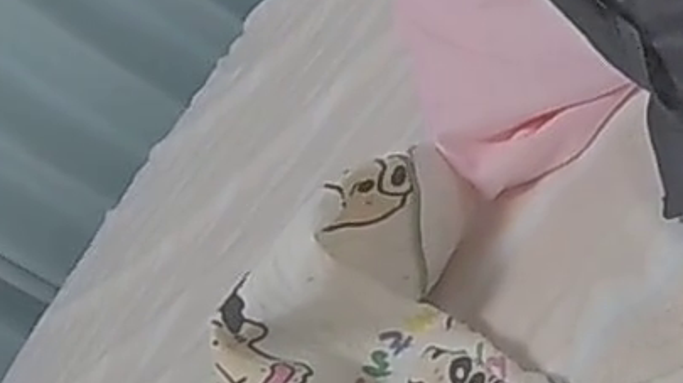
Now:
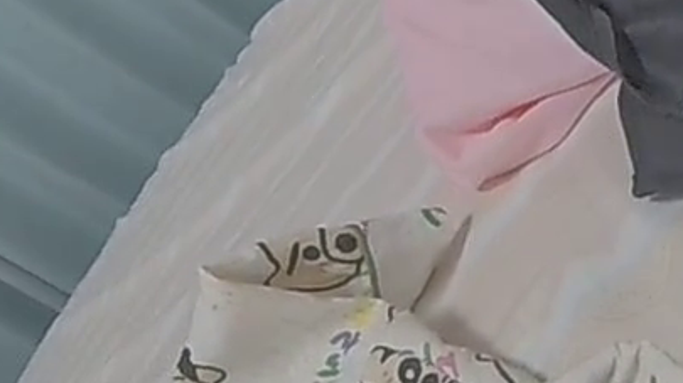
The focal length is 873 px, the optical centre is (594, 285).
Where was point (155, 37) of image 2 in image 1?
[150, 31]
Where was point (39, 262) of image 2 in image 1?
[32, 258]
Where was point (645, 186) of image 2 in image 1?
[676, 207]
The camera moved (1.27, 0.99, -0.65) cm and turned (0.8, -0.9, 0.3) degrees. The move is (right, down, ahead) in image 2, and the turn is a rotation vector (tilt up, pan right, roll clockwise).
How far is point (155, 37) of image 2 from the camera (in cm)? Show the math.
In image 1: (150, 31)
Lens distortion: too large to triangulate
Estimated depth ≈ 133.9 cm
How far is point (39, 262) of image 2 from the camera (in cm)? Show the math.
In image 1: (32, 258)
Lens distortion: too large to triangulate
Estimated depth ≈ 143.4 cm
